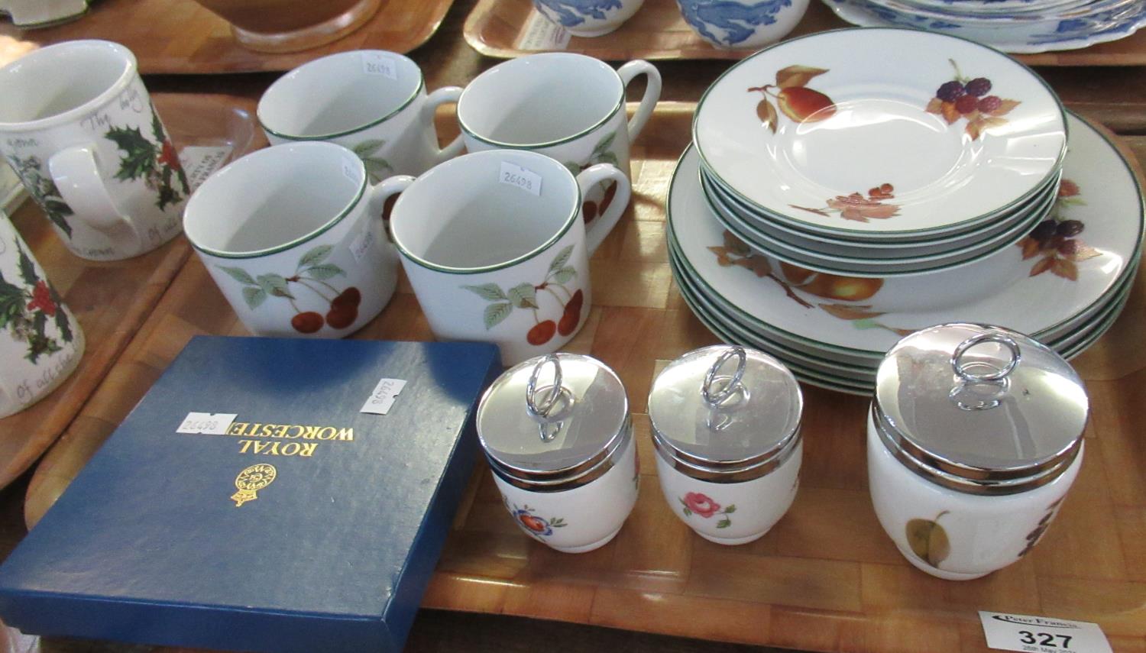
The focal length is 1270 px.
<question>Tell me: the mug handle seen at x=91, y=195 or the metal ring handle on lid seen at x=978, y=341, which is nearer the camera?</question>
<answer>the metal ring handle on lid</answer>
<question>What's the length of the vector from the white plate with fruit design seen at x=873, y=318 to the metal ring handle on lid seen at x=978, y=341 (centimeters)?</question>
<answer>7.8 centimeters</answer>
